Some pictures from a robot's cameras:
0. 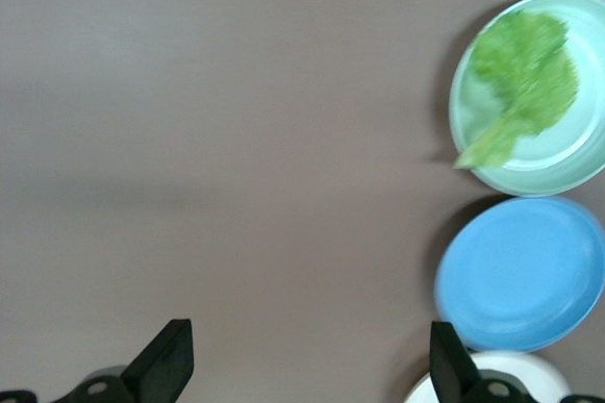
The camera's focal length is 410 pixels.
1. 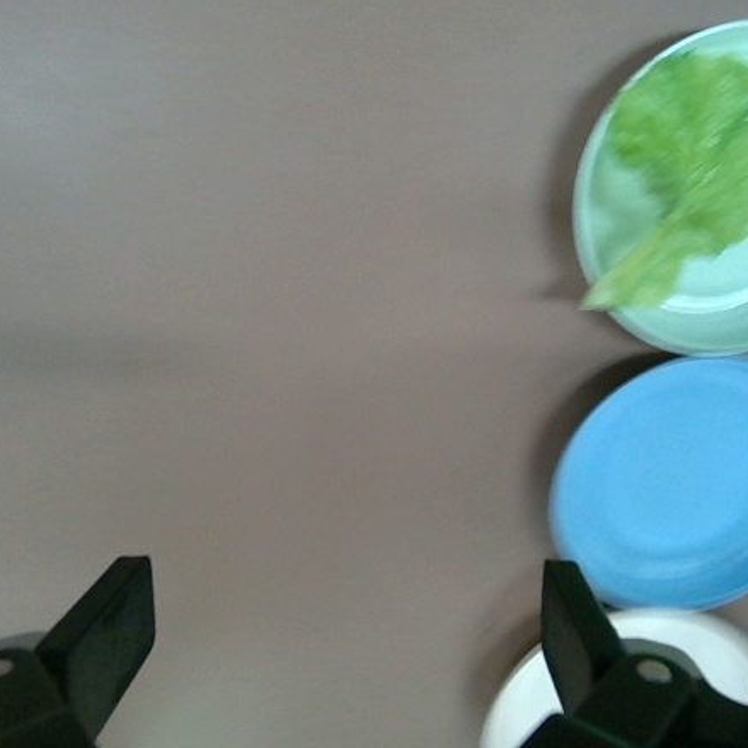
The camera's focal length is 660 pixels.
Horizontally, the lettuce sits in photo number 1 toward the right.
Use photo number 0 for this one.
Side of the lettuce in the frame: right.
